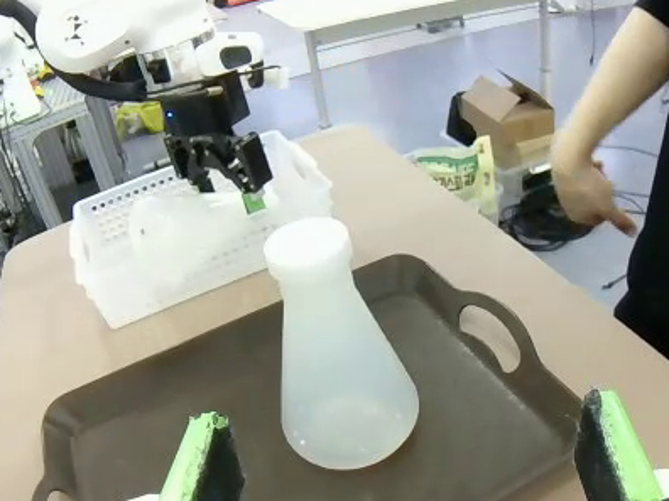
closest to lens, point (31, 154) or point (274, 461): point (274, 461)
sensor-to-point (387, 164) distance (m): 0.84
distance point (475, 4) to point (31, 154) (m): 1.73
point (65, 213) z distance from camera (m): 2.55
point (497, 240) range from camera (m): 0.64
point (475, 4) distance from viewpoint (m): 1.85
